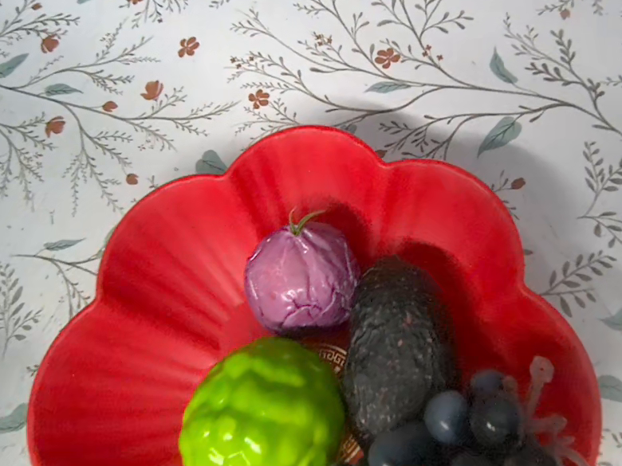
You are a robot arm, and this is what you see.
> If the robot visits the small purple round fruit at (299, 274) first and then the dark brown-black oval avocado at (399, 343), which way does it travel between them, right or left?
right
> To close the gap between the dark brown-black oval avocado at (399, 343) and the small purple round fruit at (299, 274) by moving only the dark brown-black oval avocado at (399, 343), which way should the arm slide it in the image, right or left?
left
